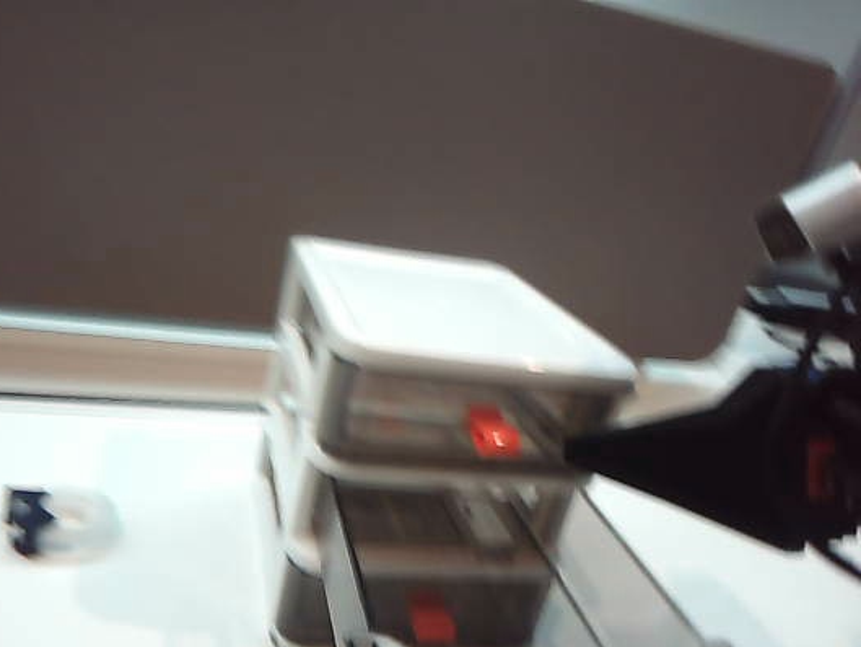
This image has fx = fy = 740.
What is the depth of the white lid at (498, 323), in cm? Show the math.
Actual size ≈ 14.1 cm
Edges: (310, 297), (605, 339)
Apparent size = √((605 − 310)² + (339 − 297)²) = 298 px
Distance from the camera = focal length × actual size / apparent size = 740 × 14.1 / 298 = 35.0 cm
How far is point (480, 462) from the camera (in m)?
0.310
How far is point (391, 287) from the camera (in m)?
0.371
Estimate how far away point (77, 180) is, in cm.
56.7
